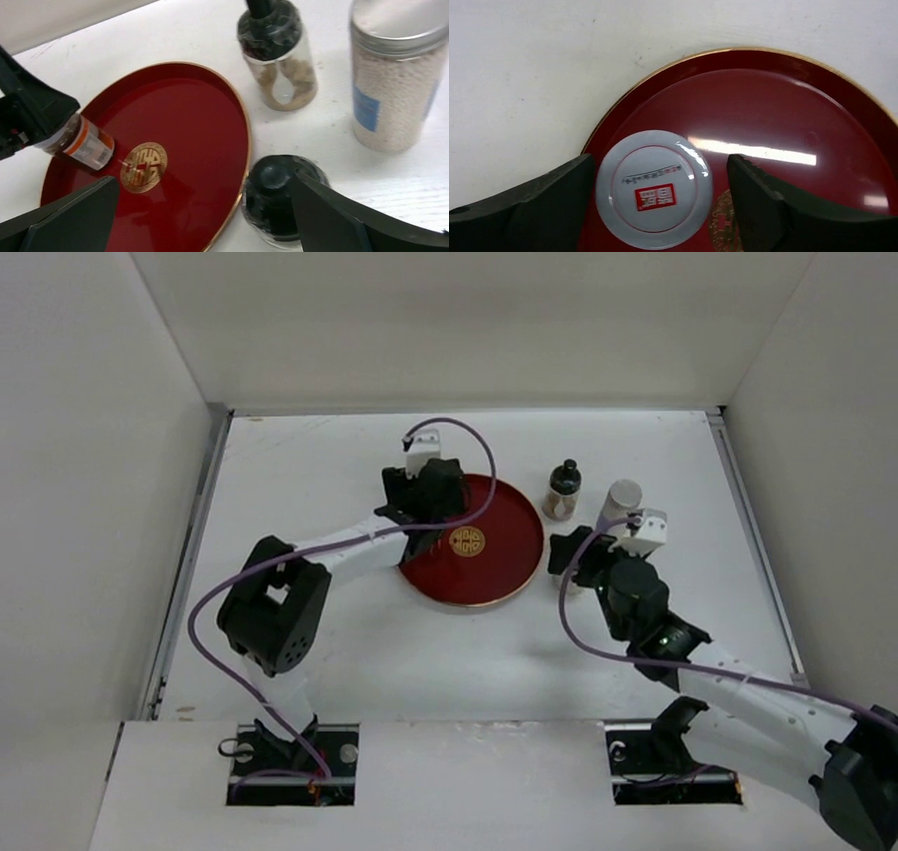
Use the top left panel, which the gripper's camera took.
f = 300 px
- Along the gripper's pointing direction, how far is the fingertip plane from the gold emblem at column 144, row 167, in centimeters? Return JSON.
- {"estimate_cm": 14.3}
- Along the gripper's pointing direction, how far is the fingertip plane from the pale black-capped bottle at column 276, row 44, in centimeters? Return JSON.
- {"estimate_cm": 15.2}
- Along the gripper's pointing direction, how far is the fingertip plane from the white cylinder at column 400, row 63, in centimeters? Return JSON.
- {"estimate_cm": 6.9}
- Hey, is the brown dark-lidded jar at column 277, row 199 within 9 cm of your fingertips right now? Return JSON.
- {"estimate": true}
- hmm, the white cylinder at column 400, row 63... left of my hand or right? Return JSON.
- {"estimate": "right"}
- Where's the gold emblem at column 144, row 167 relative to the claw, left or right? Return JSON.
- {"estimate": "left"}
